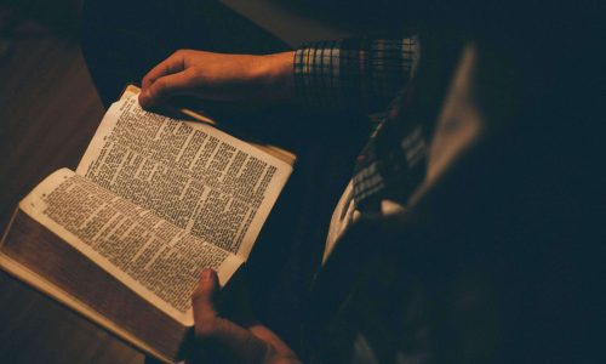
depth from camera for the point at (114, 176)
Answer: Maybe 49.2 cm.
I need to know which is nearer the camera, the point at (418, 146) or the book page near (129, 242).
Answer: Looks like the point at (418, 146).
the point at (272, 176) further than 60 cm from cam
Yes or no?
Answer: no
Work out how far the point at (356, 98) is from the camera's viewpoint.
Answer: It's about 49.8 cm away.
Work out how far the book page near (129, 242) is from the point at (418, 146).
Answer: It's about 27.0 cm.
